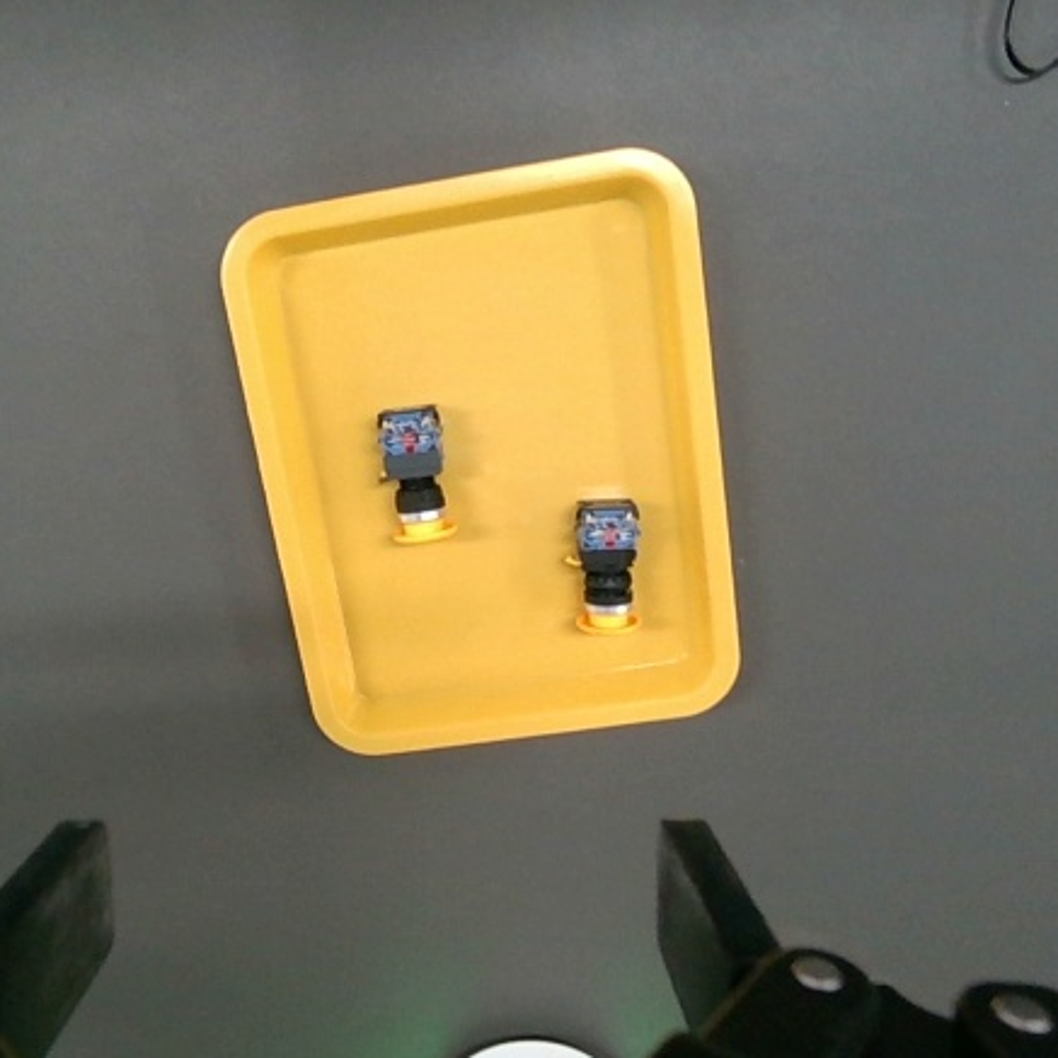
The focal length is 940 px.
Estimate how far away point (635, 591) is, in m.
0.586
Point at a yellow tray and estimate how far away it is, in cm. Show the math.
Pixel: (526, 301)
Opposite edges: (448, 181), (540, 733)
Apparent size = √((540 - 448)² + (733 - 181)²) = 560 px
Real size ≈ 33.2 cm
Distance = focal length · real size / apparent size = 940 · 33.2 / 560 = 55.7 cm
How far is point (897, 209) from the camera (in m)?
0.523
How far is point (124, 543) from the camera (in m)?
0.602
